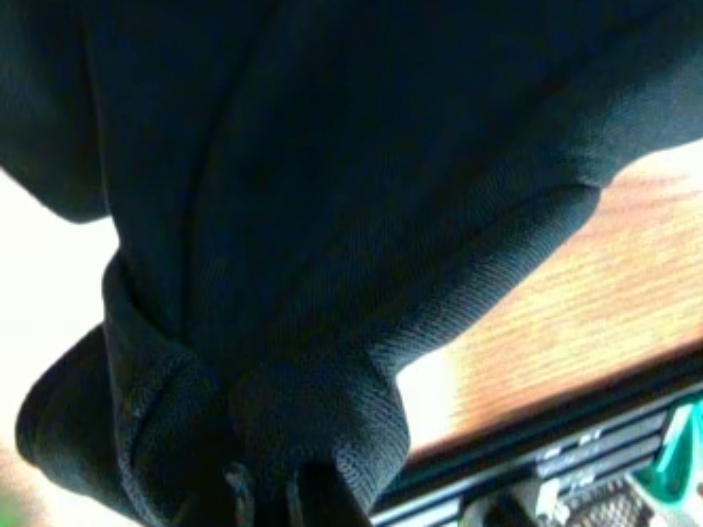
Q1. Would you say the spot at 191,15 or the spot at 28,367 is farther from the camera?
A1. spot at 28,367

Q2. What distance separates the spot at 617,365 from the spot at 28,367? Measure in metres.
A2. 0.304

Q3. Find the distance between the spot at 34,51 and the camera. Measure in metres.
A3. 0.167

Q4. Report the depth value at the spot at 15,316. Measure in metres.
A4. 0.219

